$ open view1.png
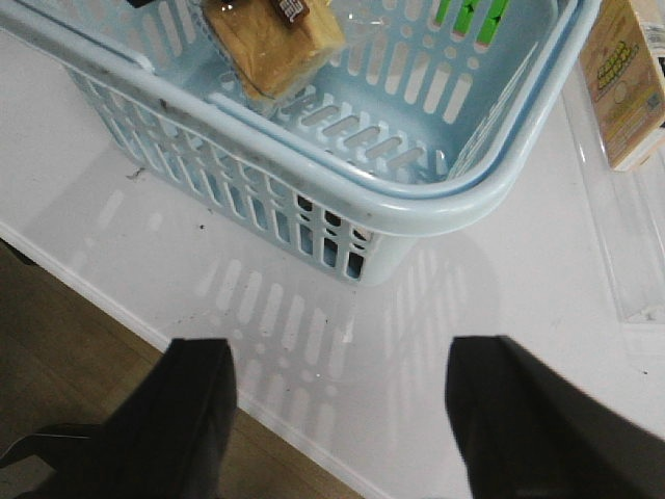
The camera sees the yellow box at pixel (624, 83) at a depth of 17.5 inches.
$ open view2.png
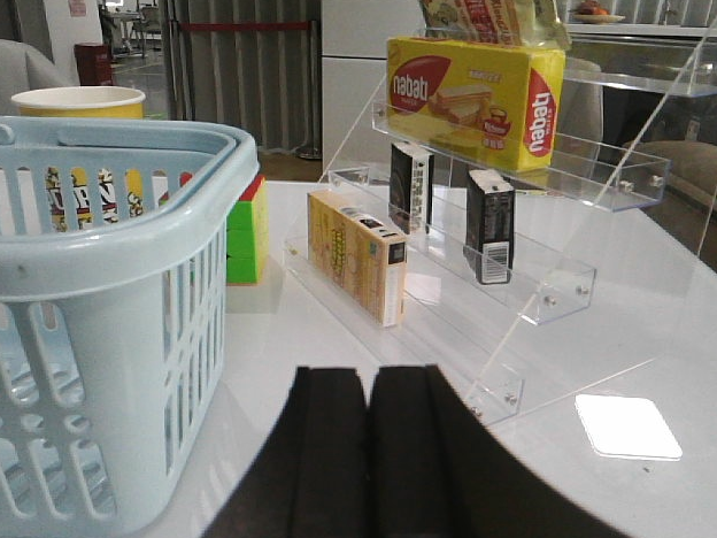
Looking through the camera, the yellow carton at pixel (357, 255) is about 20.1 inches away.
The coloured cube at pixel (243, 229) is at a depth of 21.7 inches.
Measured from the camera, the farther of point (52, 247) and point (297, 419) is point (52, 247).
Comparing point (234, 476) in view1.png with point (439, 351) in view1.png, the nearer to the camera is point (439, 351) in view1.png.
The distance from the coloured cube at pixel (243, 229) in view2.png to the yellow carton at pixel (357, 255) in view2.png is 4.8 inches.
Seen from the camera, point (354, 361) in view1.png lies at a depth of 14.8 inches.
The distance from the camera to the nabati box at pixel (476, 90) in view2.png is 18.4 inches.
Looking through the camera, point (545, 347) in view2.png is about 19.3 inches away.
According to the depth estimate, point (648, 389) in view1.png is 15.0 inches from the camera.
